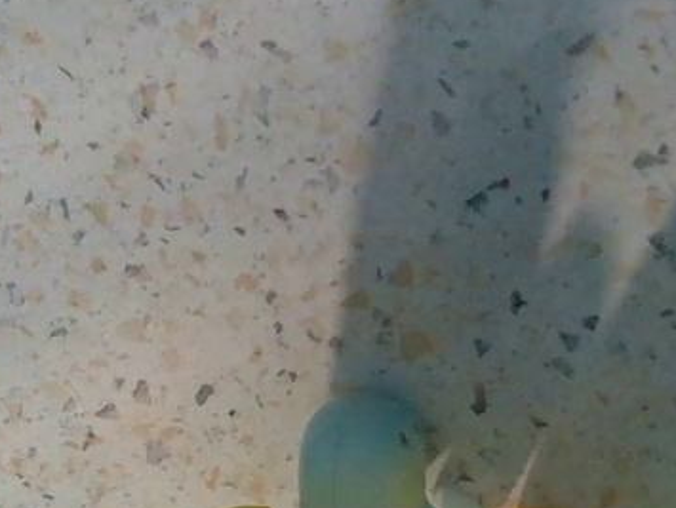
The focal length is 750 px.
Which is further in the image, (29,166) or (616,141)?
(29,166)

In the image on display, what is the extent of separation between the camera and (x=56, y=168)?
0.100 metres

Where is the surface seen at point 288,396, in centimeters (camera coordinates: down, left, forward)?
(1.8, 0.6, 9.6)

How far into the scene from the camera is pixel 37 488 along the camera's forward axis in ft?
0.364

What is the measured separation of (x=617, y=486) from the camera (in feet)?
0.279

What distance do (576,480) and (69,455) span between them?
0.070 meters

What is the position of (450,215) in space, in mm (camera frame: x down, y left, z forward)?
(-4, -13, 85)

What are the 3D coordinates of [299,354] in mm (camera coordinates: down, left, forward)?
(13, 5, 94)

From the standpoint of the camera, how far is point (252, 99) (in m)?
0.090

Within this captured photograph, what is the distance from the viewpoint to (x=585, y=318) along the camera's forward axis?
8.3 cm

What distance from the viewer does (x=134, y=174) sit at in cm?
9.6

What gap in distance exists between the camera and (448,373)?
0.291 feet

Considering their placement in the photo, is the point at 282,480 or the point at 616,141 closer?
the point at 616,141

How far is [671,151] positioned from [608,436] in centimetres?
3.3

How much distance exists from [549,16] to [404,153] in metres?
0.021

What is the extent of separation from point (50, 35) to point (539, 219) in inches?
2.55

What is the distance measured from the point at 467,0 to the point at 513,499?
59 millimetres

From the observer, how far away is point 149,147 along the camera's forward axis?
0.095m

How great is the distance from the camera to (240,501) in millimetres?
101

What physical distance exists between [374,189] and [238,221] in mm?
18
